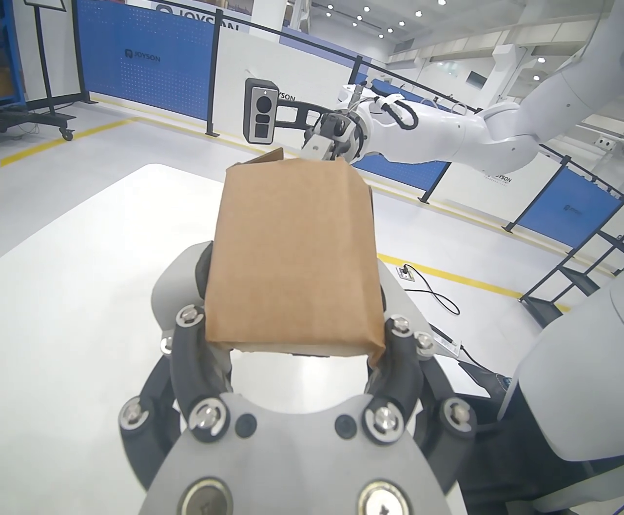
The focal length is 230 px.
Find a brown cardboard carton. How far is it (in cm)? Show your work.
Pixel: (293, 279)
Edge pixels: (213, 245), (376, 261)
Size in pixels = sqrt((376 - 213)**2 + (261 - 245)**2) = 164 px
True size ~ 6.7 cm
Depth = focal length * true size / size in pixels = 230 * 6.7 / 164 = 9.4 cm
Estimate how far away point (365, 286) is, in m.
0.088
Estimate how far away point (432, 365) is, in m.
0.085
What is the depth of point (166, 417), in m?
0.073
